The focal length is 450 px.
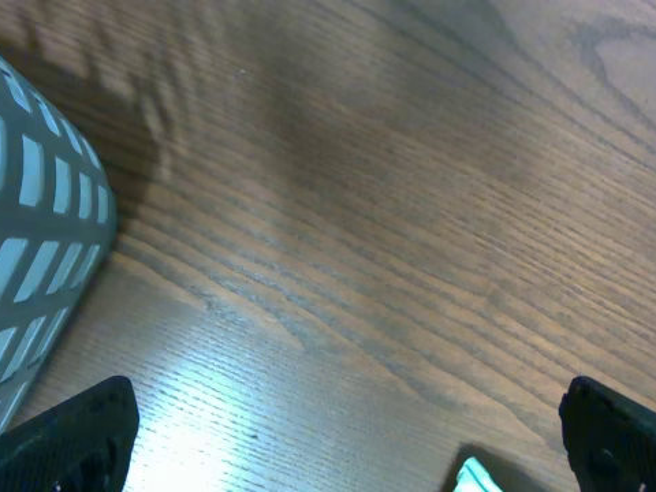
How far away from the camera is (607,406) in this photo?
7.5cm

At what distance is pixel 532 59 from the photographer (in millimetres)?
276

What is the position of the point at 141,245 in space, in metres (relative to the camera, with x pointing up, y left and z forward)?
(0.000, 0.104, 0.252)

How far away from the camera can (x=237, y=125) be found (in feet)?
0.849

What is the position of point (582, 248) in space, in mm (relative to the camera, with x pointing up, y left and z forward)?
(-1, -161, 273)

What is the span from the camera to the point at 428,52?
0.887ft

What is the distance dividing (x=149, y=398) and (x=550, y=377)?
0.777 ft

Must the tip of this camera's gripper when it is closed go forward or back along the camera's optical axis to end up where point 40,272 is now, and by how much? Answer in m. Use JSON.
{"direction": "forward", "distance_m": 0.063}

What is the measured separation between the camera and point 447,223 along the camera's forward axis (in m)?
0.266

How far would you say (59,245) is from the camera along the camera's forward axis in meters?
0.161

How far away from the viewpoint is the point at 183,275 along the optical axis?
0.830 ft

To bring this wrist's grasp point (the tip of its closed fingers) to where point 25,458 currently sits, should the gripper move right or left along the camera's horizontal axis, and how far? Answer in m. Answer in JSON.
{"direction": "left", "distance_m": 0.050}

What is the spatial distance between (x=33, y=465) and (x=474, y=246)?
9.48 inches

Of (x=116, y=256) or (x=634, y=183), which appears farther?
(x=634, y=183)

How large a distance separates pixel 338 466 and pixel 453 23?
10.87 inches

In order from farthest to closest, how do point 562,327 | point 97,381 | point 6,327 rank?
point 562,327
point 97,381
point 6,327

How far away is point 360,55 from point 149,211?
0.153m

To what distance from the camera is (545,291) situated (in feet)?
0.885

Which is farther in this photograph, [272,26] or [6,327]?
[272,26]

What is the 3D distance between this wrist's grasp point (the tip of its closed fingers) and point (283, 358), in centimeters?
16.5

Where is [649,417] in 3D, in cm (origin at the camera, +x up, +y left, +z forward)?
(-2.8, -5.3, 7.0)

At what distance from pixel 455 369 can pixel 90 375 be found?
20.7cm

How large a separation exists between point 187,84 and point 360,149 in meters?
0.106

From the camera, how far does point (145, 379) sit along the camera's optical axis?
249 mm

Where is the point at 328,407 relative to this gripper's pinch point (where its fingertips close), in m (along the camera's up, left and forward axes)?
(-0.060, 0.002, 0.161)

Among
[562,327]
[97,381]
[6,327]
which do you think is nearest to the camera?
[6,327]
